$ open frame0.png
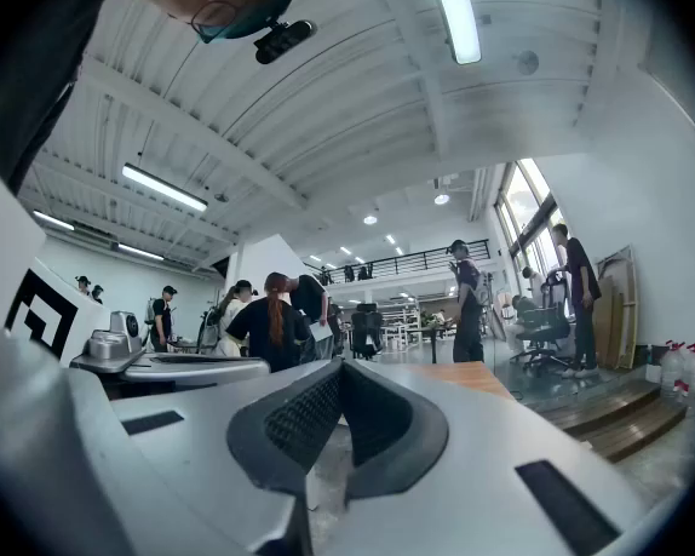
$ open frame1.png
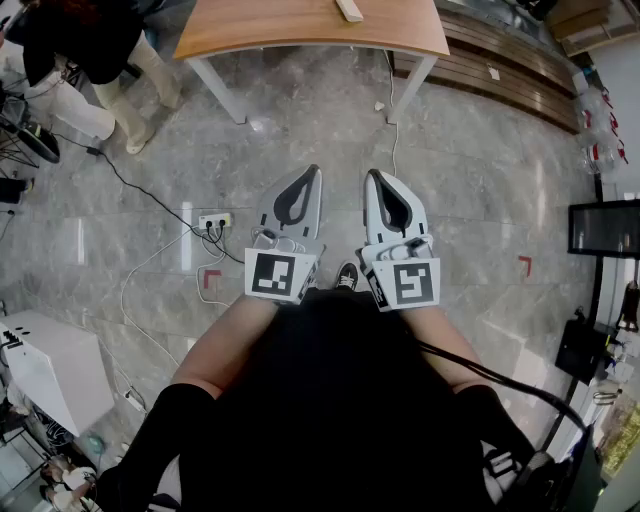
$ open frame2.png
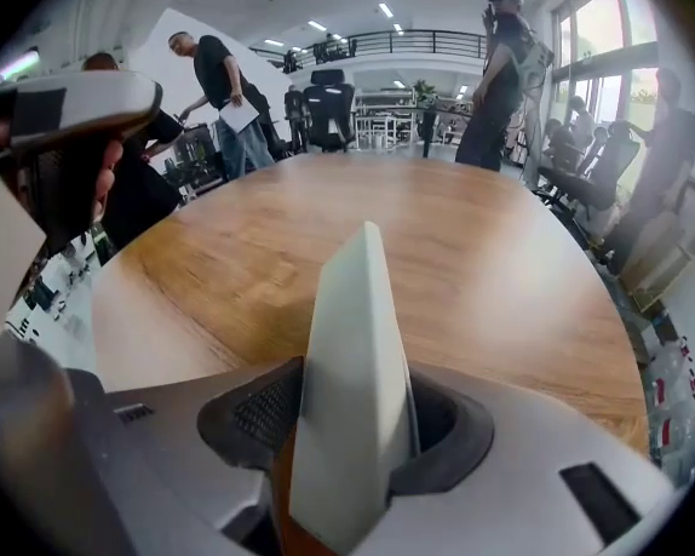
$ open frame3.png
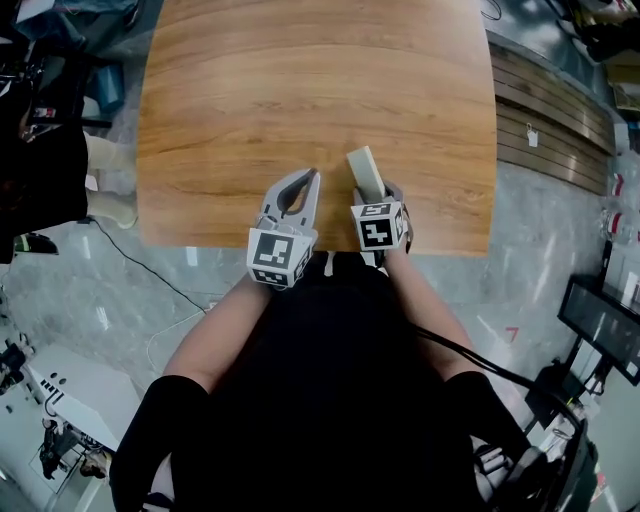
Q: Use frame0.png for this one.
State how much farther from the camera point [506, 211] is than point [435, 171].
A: 2.68 meters.
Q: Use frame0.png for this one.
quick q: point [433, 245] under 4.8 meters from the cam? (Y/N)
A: N.
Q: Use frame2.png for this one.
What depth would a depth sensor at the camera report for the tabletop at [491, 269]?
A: 0.18 meters.
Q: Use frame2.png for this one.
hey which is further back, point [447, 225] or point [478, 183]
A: Point [478, 183].
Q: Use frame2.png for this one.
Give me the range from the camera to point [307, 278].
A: 0.19 meters.
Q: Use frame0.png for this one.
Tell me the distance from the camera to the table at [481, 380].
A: 0.84 meters.
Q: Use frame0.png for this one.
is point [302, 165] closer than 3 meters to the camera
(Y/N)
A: Y.
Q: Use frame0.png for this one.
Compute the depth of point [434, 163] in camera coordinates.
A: 1.68 meters.
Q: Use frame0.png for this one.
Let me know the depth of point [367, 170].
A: 2.03 meters.
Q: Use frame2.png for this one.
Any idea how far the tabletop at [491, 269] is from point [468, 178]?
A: 0.43 meters.
